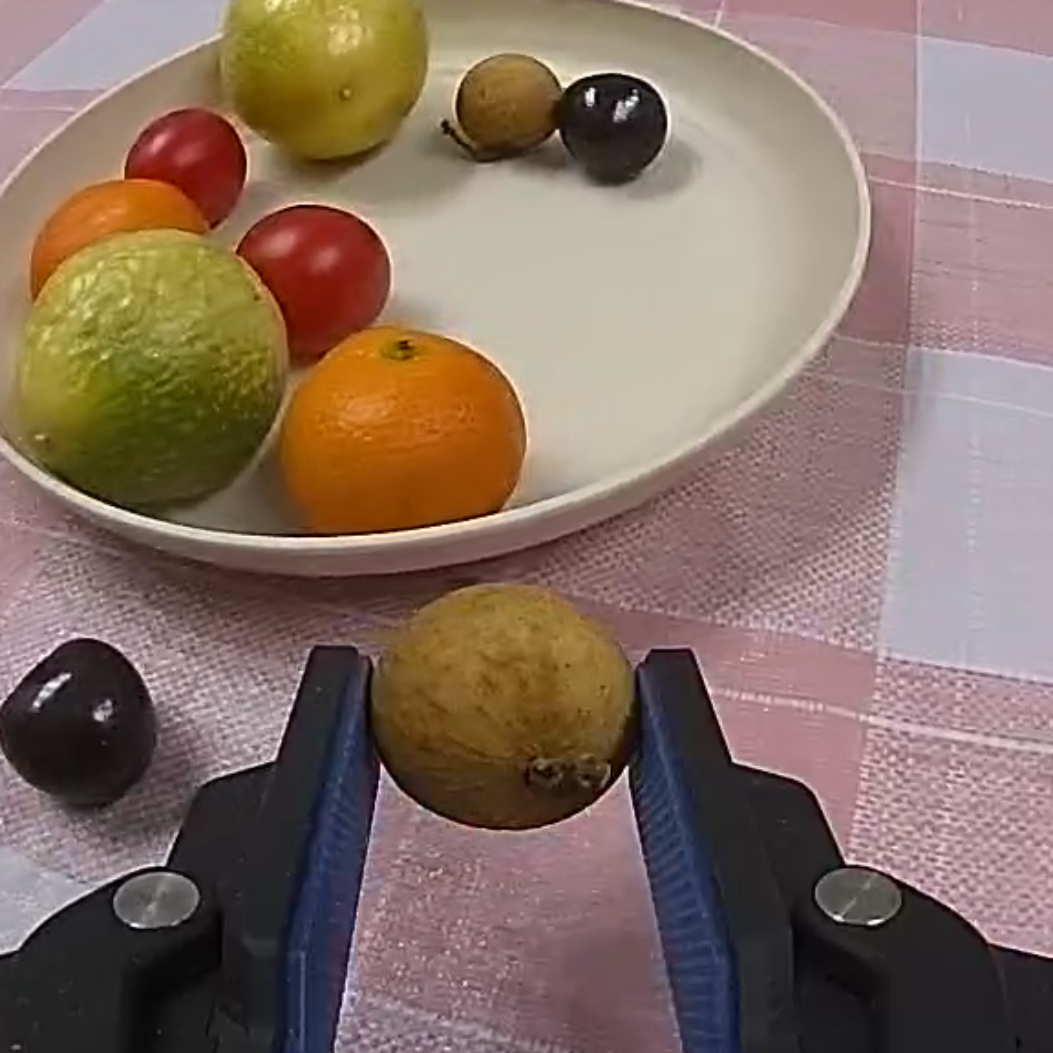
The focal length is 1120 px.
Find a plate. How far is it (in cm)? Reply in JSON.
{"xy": [653, 317], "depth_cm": 22.8}
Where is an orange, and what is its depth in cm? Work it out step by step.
Position in the image: (401, 432)
Edge pixels: (280, 431), (525, 431)
Apparent span = 525 - 280 = 245 px
Real span ≈ 3.9 cm
Distance from the camera = focal length × real span / apparent span = 1120 × 3.9 / 245 = 17.8 cm
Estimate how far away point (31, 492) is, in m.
0.22
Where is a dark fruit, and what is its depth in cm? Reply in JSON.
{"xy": [75, 721], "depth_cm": 15.4}
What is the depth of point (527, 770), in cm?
10.9
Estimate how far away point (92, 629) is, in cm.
19.0
